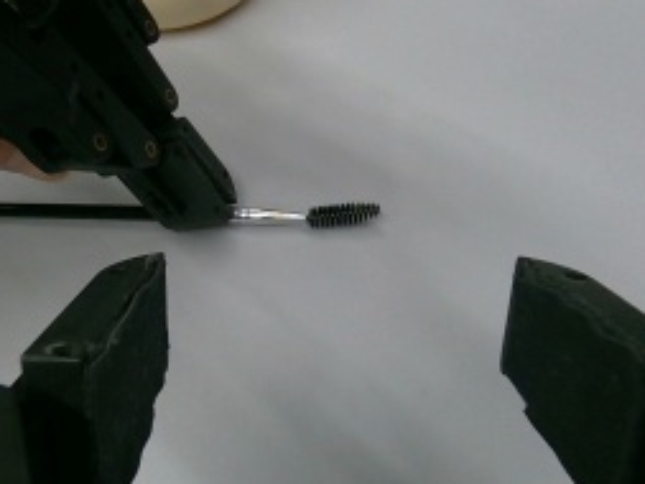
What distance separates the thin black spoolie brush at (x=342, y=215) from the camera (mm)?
204 mm
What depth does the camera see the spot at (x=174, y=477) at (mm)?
155 mm
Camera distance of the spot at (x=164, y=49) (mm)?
280 mm
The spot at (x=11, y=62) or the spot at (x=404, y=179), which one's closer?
The spot at (x=11, y=62)
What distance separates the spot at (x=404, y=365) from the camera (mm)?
172 mm
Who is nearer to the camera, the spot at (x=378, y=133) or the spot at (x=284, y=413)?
The spot at (x=284, y=413)
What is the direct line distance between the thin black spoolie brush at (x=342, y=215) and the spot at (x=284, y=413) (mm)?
75 mm
